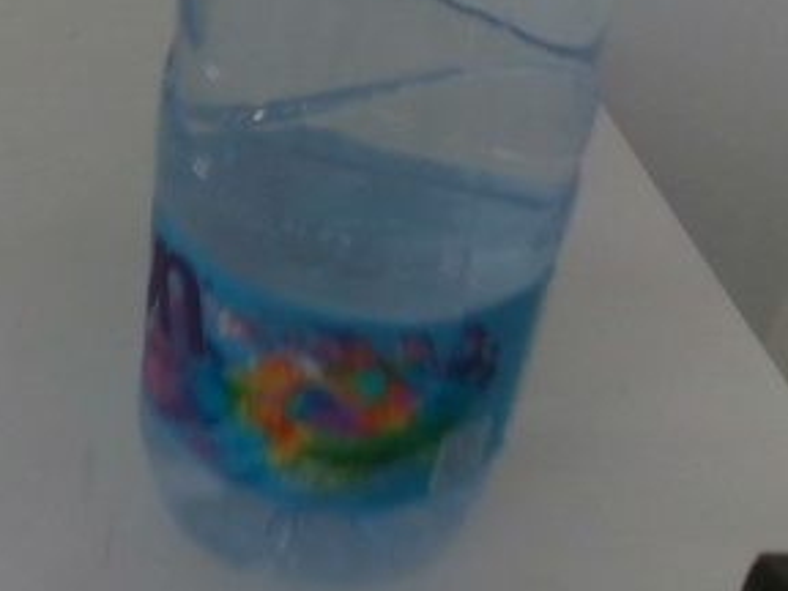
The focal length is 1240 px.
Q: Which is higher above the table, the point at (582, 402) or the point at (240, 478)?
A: The point at (240, 478)
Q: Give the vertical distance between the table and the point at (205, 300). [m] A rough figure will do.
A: Approx. 0.06 m
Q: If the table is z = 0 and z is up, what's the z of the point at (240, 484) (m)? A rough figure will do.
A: Approx. 0.03 m
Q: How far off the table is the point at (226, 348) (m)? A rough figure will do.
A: Approx. 0.06 m
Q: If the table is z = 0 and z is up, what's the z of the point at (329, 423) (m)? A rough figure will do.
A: Approx. 0.05 m
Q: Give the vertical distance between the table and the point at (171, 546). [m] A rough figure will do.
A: Approx. 0.00 m
